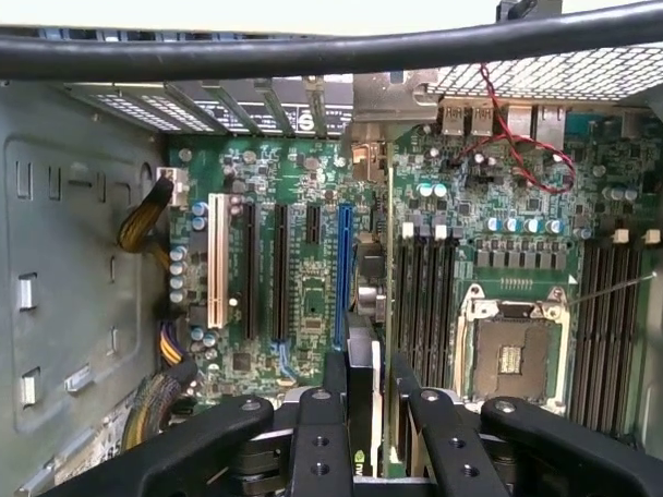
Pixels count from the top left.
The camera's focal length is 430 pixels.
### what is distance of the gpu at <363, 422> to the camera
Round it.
0.13 m

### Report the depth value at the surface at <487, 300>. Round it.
0.28 m

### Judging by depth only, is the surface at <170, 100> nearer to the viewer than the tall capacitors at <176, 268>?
Yes

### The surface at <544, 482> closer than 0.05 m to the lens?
No

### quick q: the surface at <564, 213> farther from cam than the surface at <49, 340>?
Yes

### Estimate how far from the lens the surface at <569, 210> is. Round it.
0.28 m

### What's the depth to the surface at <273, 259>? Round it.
0.28 m

